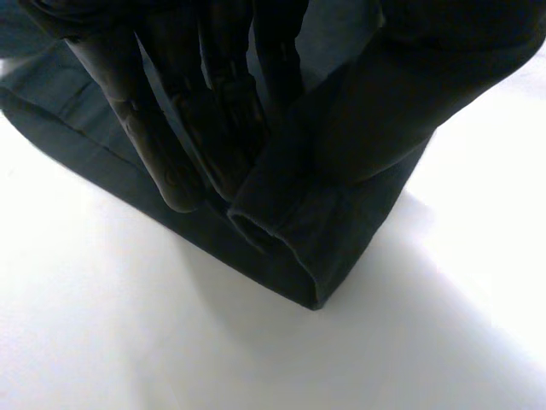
1. Does the camera see pixel column 138, row 386 from a shorter distance than pixel column 479, row 190?
yes
2. How far does the camera sit from pixel column 391, row 363 (cm)? Just the number.
17.1
3. distance camera pixel column 193, row 342
Report lengths in cm. Just the number.
18.1
